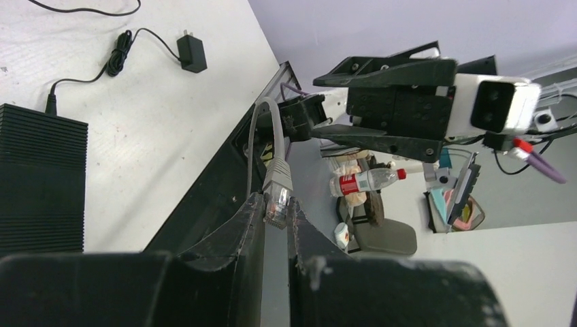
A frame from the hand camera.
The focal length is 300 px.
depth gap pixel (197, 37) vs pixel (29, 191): 27.4 centimeters
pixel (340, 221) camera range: 96.2 centimeters
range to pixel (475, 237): 251.4 centimeters
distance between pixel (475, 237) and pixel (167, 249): 282.4 centimeters
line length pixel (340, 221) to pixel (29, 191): 83.3 centimeters
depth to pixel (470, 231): 254.7 centimeters
